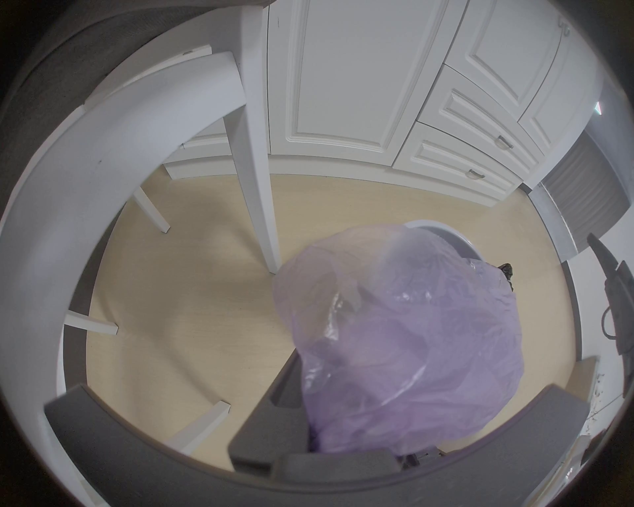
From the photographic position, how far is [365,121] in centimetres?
38.6

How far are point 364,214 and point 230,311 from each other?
0.461m

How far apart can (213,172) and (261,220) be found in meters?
0.473

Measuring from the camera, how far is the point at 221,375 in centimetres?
28.4

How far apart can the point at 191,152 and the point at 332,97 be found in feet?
1.433

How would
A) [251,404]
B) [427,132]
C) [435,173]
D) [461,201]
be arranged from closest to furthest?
[251,404]
[427,132]
[435,173]
[461,201]

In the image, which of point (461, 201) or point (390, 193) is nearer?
point (390, 193)

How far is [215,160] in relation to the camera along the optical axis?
0.462m

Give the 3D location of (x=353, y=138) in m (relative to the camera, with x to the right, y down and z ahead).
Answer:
(0.107, -0.335, 0.434)

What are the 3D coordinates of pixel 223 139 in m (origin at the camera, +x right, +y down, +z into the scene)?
(-0.265, -0.326, 0.394)

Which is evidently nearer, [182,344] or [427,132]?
[182,344]

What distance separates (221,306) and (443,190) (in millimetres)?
914

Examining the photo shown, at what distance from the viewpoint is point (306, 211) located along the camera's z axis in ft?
1.632

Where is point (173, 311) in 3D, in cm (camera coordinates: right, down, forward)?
(-34.2, 13.9, 32.3)

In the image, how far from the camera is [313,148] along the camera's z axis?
45.8 cm

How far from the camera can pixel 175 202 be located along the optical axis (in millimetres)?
458

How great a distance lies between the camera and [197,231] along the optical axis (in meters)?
0.424

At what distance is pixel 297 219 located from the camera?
1.574ft

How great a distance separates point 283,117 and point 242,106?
0.373 meters

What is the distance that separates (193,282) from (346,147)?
1.839 ft

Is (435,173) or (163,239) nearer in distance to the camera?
(163,239)

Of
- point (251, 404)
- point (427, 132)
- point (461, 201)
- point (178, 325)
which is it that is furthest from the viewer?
point (461, 201)

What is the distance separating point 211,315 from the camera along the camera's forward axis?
1.107 ft
